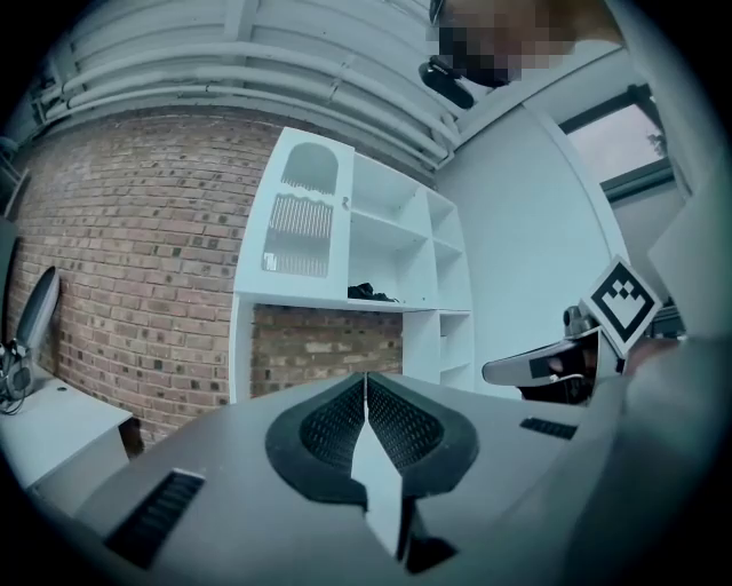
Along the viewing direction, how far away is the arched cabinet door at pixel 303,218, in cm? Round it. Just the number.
48
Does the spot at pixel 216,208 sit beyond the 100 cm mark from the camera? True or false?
False
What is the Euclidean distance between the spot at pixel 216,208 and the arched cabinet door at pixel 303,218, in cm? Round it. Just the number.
54
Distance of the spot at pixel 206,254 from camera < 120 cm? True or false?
True
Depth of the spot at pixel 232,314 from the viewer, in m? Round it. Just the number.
0.36
